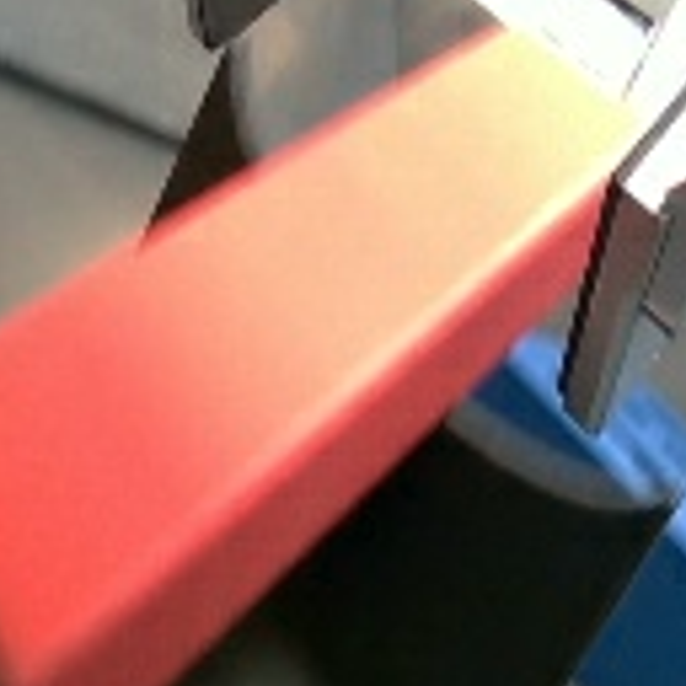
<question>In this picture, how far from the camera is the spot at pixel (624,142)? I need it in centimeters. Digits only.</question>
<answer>17.4</answer>
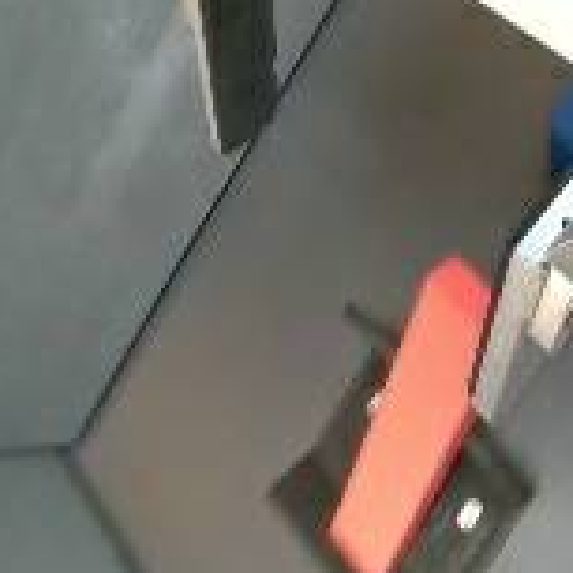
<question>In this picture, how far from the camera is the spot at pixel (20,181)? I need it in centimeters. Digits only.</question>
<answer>42.7</answer>
